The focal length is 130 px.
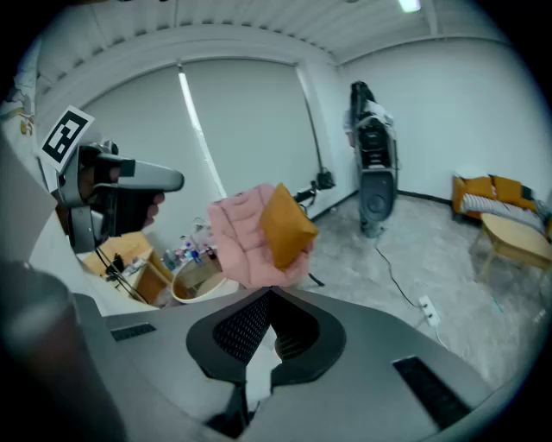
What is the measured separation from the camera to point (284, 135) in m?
1.532

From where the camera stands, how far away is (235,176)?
55.49 inches

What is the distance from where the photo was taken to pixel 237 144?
52.14 inches

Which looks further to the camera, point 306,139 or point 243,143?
point 306,139

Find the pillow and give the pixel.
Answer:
(285,227)

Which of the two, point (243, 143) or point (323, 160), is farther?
point (323, 160)

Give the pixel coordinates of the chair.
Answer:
(237,237)

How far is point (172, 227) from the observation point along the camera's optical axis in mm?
1215

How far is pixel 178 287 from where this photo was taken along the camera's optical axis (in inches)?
40.04

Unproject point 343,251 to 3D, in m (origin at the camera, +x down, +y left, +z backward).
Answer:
(0.342, -0.776, -1.357)

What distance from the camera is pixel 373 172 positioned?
971mm

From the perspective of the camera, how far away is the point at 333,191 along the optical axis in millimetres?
1962

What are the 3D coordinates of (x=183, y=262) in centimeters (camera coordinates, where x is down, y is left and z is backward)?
(42.8, 96.8, -117.9)

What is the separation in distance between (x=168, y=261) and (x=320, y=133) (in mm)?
2683

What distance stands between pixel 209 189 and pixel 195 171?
245 mm

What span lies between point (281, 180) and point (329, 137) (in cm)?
119.5

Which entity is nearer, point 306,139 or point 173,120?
point 173,120

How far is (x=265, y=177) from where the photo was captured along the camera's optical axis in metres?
1.572

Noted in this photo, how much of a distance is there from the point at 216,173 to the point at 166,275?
1.163 meters
